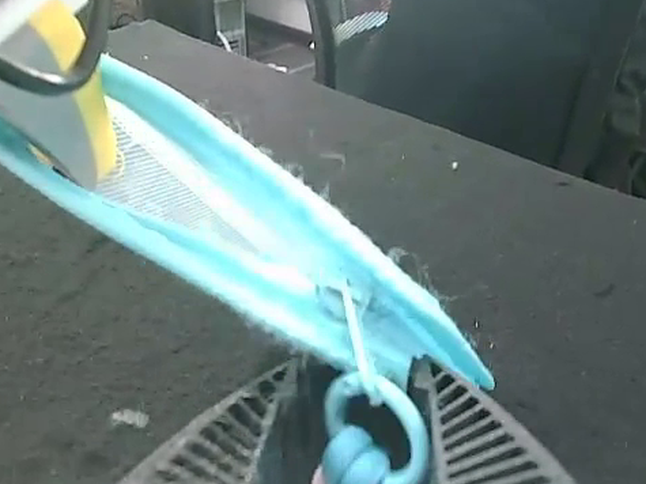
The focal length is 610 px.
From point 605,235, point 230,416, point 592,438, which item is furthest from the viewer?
point 605,235

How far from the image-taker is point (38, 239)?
369 mm

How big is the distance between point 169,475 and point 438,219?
12.03 inches

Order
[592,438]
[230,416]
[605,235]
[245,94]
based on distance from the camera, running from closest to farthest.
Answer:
[230,416] → [592,438] → [605,235] → [245,94]

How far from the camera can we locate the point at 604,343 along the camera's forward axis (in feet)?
0.976

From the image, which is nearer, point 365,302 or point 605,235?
point 365,302

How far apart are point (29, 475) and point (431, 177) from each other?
290 mm

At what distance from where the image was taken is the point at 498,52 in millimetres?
648

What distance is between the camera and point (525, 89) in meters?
0.649

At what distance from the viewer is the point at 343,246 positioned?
136mm

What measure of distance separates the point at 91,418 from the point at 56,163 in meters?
0.155

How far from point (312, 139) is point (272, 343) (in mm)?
204

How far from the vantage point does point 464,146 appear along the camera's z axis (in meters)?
0.451

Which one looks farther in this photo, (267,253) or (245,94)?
(245,94)

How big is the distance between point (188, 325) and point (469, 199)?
0.197 meters

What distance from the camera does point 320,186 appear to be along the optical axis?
1.356 ft

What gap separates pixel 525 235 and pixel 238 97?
271mm

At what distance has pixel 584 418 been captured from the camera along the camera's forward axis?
0.264 metres

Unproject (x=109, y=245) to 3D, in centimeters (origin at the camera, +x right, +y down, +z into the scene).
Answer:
(-12.1, 0.2, 36.4)

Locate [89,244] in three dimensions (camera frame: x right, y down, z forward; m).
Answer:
(-0.133, 0.002, 0.365)

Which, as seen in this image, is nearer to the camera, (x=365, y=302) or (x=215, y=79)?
(x=365, y=302)

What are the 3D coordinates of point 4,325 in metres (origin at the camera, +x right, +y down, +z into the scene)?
(-0.156, 0.042, 0.315)

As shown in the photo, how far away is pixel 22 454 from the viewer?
258mm
